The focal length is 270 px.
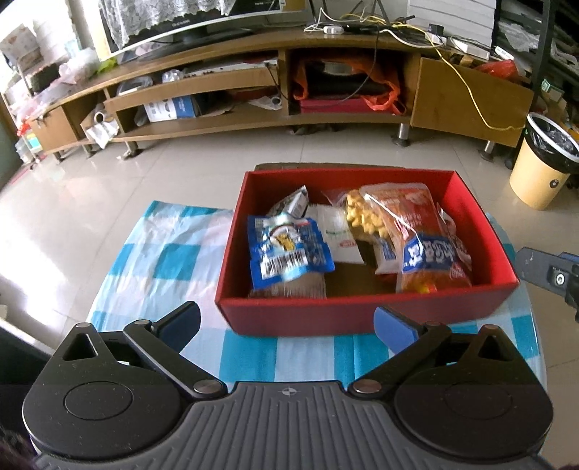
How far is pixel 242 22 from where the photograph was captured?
2.663 feet

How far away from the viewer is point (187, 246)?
341 mm

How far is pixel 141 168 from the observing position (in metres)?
0.952

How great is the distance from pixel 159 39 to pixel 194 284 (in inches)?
47.18

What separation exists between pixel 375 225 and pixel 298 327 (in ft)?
0.431

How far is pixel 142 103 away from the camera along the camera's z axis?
2.536ft

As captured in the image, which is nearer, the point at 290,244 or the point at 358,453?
the point at 358,453

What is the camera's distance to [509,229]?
2.072 ft

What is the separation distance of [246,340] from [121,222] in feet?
2.484

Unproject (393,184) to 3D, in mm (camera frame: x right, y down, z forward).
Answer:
(114, -66, 276)

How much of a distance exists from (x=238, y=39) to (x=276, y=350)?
0.896 m

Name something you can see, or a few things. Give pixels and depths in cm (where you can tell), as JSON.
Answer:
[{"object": "dark wooden stool", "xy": [326, 165]}, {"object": "red box", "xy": [362, 318], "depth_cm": 22.3}, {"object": "blue-and-white checked cloth", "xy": [174, 260], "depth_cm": 32.7}, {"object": "white packet", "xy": [338, 237], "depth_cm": 27.4}, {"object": "long wooden TV stand", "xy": [326, 119], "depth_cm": 80.0}, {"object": "blue packet", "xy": [286, 246], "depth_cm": 23.7}]

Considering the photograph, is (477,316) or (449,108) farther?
(449,108)

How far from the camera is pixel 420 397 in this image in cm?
5.0

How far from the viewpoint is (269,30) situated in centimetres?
74.6

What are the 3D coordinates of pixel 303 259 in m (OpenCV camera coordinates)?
(0.012, 0.012, 0.227)

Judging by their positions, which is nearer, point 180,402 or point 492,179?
point 180,402

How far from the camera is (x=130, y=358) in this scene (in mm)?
79
